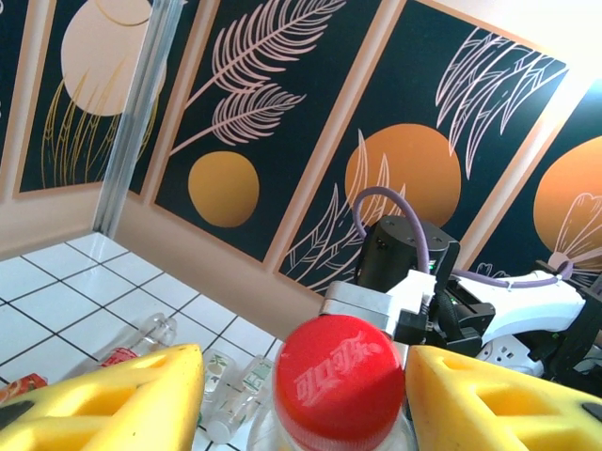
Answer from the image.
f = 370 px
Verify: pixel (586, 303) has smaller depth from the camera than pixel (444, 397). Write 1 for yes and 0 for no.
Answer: 0
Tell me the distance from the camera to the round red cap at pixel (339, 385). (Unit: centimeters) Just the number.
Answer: 8.4
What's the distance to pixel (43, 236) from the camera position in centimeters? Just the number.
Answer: 78.3
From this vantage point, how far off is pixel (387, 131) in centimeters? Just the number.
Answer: 73.7
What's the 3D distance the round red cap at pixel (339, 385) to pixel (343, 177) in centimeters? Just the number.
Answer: 71.4
